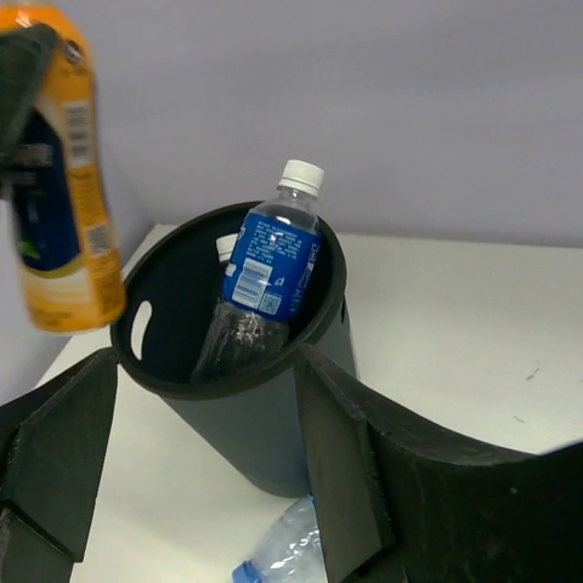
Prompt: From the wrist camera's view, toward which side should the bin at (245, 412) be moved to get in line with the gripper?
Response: Left.

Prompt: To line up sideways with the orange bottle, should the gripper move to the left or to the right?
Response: Left.

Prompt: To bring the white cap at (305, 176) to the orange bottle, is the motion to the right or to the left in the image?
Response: Left.

